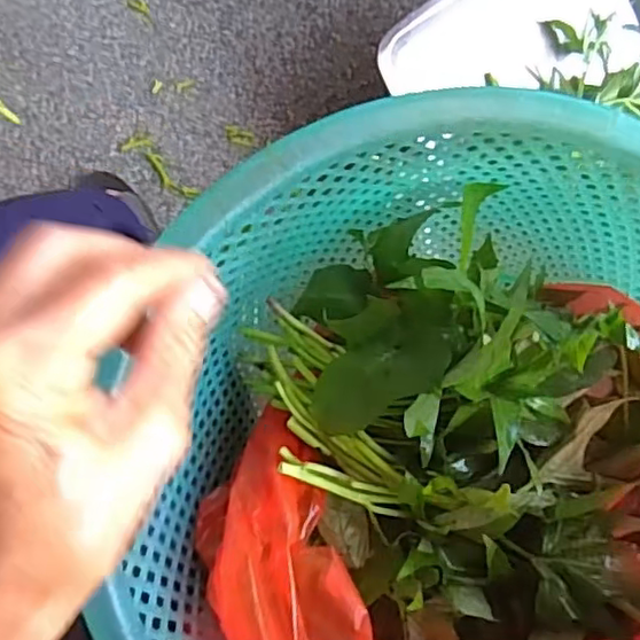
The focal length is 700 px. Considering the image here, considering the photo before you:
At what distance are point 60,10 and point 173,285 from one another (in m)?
0.673

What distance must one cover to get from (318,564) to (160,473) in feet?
0.458

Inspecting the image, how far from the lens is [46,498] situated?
21.8 centimetres

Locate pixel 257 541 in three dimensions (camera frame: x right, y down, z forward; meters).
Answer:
(-0.028, 0.110, 0.350)

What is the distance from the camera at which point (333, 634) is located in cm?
33.0

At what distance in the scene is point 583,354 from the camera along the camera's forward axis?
0.958 feet

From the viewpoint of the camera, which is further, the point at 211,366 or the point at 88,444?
the point at 211,366

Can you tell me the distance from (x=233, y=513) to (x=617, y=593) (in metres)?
0.194

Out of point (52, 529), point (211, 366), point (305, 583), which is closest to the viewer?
point (52, 529)

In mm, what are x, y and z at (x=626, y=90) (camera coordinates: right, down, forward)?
(265, -197, 570)

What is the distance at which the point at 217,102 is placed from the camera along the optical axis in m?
0.793

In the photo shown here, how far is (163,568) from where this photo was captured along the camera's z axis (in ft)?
1.155

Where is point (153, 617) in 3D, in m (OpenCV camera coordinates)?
(-0.074, 0.138, 0.334)

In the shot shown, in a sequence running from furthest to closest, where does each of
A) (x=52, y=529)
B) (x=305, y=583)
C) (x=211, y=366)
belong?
(x=211, y=366) > (x=305, y=583) > (x=52, y=529)

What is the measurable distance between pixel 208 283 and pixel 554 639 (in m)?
0.245

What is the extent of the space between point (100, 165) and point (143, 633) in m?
0.573

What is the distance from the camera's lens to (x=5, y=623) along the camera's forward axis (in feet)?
0.749

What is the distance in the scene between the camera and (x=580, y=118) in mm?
284

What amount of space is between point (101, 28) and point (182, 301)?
0.653 metres

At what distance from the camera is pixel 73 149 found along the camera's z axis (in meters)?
0.795

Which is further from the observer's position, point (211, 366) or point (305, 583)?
point (211, 366)

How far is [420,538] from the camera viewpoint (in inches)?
14.21

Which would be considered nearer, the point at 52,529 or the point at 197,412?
the point at 52,529
